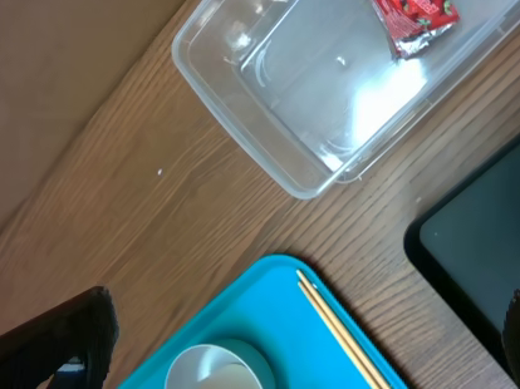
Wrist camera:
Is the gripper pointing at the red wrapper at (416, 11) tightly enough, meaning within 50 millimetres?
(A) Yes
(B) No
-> (B)
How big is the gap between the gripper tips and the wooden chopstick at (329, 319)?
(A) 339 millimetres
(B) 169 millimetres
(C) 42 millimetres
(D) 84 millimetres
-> (A)
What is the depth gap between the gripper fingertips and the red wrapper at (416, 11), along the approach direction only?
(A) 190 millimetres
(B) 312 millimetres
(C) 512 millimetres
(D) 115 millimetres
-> (B)
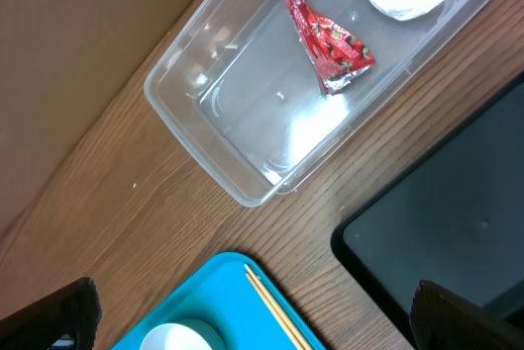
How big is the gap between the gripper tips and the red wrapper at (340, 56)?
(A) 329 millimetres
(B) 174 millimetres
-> (A)
